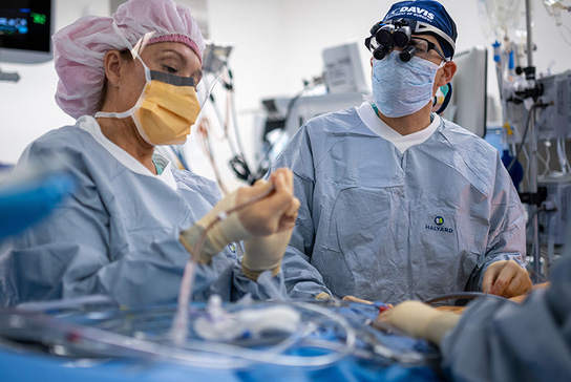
Camera-to-blue surgical mask at pixel column 402, row 84 range (m)? Use a full sentence.
From the lens, the blue surgical mask at pixel column 402, row 84 is about 1.76 metres away.
What's the difference between how far the point at column 417, row 91 is and how far the point at column 165, row 192 is from the camera (m)? Use a full sentence.
Behind the point at column 165, row 192, at a greater camera distance, sits the point at column 417, row 91, by 0.32 metres.
Check whether the distance from the camera to the latex glove at pixel column 240, row 219 is below 2.2 metres. Return a boolean.
true
Which one is farther, camera-wise: the point at column 359, row 115 or the point at column 121, row 143? Use a full sentence.
Between the point at column 359, row 115 and the point at column 121, row 143, the object deeper in the scene is the point at column 359, row 115.
